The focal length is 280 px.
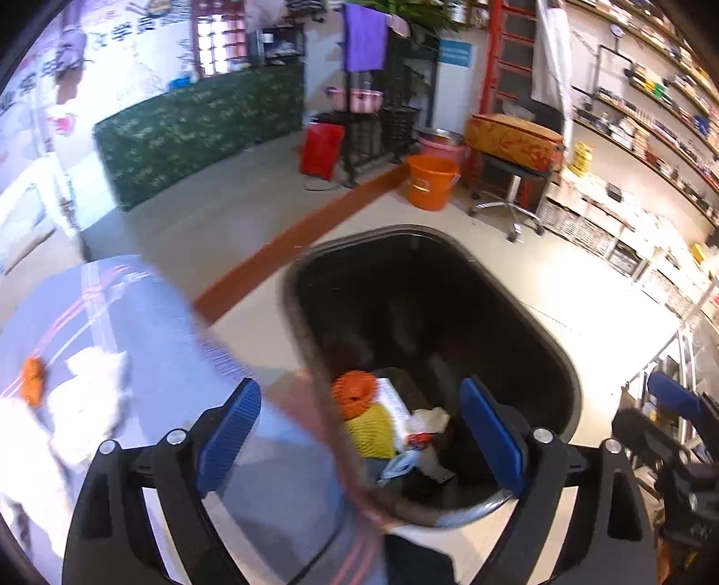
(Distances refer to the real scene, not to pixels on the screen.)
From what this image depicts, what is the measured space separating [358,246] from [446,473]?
14.18 inches

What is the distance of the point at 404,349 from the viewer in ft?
1.497

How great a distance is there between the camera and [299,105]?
215.0 cm

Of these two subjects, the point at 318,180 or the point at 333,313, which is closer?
the point at 333,313

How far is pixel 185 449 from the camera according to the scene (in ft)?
0.193

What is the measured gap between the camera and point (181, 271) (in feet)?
3.130

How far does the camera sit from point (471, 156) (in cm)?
158.0

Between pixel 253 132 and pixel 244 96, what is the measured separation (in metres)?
0.348

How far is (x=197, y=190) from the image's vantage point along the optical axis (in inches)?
58.04

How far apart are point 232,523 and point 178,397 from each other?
0.267 feet

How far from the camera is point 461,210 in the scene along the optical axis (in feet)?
4.969

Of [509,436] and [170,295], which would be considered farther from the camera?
[170,295]

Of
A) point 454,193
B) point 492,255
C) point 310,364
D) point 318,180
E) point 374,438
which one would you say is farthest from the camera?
point 454,193

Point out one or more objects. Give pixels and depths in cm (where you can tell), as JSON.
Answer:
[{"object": "grey striped bed", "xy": [146, 325], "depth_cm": 17.3}, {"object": "crumpled white bag", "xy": [426, 422], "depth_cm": 41.4}, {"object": "small orange scrap", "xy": [33, 377]}]

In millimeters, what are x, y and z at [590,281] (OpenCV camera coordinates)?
(1257, -74, 1134)

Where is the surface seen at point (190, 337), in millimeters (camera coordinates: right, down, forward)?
(-118, 30, 167)

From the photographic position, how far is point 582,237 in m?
1.296

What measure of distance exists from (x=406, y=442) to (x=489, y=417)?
382mm
